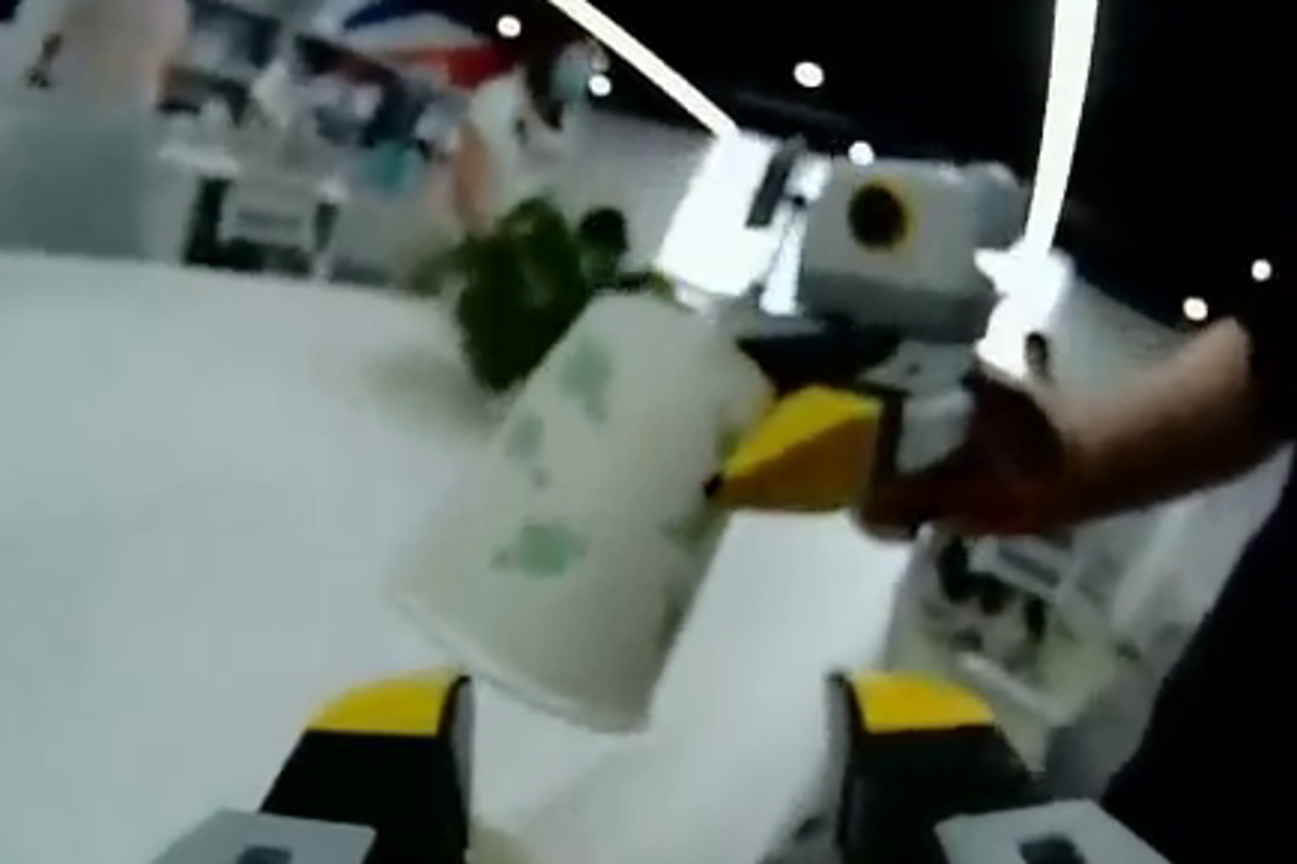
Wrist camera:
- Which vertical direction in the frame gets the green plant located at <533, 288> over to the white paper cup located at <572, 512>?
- Down
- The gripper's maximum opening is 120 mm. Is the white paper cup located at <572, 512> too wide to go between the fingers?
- No
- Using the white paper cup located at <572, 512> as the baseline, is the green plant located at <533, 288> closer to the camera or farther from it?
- Farther
